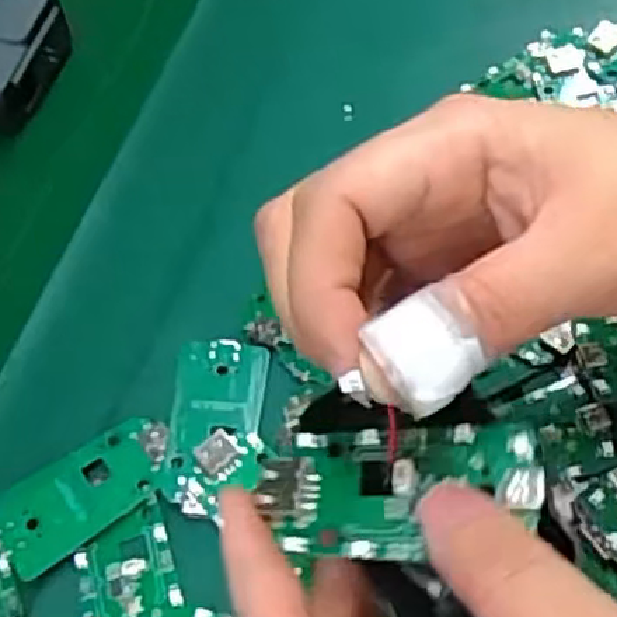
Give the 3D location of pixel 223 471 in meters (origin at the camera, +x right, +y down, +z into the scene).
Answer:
(-0.028, 0.055, 0.316)

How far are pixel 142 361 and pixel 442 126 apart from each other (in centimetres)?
18.7

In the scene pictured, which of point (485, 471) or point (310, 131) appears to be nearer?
point (485, 471)

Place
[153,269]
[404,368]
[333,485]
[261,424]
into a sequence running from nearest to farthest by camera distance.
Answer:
1. [404,368]
2. [333,485]
3. [261,424]
4. [153,269]

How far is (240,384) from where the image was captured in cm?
33.7

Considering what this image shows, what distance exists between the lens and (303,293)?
0.20 m

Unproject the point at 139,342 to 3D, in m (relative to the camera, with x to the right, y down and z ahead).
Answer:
(-0.064, 0.013, 0.362)

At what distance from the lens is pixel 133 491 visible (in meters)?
0.32

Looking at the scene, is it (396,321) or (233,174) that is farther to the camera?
(233,174)

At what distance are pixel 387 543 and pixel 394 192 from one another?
0.253 ft

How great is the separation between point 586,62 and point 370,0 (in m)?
0.12

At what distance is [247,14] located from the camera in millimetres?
425

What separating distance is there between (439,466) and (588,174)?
0.242ft

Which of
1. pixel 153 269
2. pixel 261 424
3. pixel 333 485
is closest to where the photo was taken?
pixel 333 485

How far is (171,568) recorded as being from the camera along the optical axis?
12.20 inches

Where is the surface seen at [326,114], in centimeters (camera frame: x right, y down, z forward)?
(0.8, -8.6, 40.6)

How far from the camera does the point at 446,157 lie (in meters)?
0.20

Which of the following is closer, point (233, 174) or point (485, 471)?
point (485, 471)

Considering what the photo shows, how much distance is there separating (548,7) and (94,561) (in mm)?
325

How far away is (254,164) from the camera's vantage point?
397 millimetres

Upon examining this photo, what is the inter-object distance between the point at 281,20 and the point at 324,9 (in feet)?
0.07

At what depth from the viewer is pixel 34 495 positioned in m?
0.32

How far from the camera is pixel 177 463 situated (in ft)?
1.06
